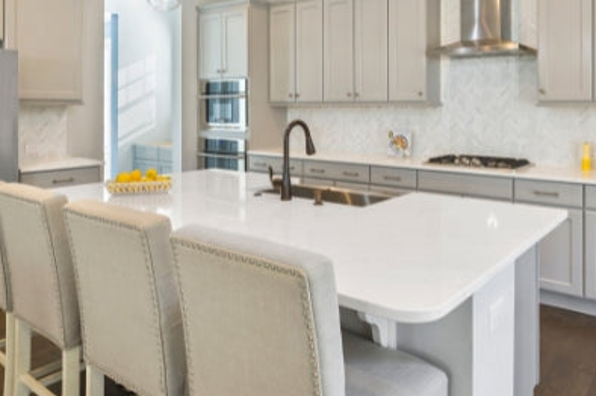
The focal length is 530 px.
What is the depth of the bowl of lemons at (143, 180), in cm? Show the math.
Opposite edges: (107, 183), (171, 180)
True span ≈ 31.3 cm
Apparent span = sqrt((171 - 107)^2 + (183 - 180)^2) = 64 px
Depth = focal length * true span / apparent span = 530 * 31.3 / 64 = 259.2 cm
